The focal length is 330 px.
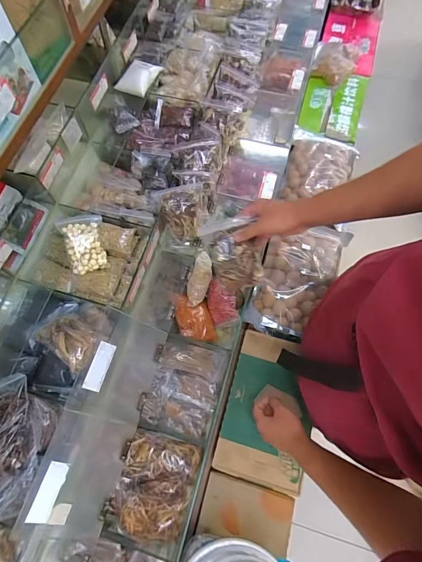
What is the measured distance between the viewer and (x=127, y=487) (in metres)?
0.698

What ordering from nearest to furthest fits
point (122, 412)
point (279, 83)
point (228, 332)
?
point (122, 412) → point (228, 332) → point (279, 83)

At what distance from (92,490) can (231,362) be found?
1.400 ft

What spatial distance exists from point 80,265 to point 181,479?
51.4 cm

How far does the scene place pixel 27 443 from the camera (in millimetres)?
555

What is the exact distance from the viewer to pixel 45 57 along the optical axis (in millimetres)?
500

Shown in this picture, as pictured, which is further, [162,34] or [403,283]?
[162,34]

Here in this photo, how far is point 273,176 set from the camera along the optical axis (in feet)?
2.958

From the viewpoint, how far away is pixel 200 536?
663 millimetres

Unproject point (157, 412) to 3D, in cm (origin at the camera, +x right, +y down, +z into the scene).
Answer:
(-12.3, 29.8, 74.5)

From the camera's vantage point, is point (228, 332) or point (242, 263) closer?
point (242, 263)

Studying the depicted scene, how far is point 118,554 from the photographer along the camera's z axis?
649 mm

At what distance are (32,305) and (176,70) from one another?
78.8cm

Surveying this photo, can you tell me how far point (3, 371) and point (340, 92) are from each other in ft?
4.154

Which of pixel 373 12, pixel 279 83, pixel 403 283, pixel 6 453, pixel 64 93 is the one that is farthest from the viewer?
pixel 373 12

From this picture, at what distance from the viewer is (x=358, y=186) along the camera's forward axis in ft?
1.606

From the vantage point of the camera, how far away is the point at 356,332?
16.02 inches

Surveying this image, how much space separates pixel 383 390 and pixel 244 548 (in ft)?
1.451

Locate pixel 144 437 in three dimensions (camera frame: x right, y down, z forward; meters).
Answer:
(-0.145, 0.341, 0.712)

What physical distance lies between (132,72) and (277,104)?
1.521ft

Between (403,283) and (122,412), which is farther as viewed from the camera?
(122,412)

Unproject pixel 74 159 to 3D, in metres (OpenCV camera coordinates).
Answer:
(-0.357, -0.318, 0.843)

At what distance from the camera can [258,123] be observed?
112.0 centimetres
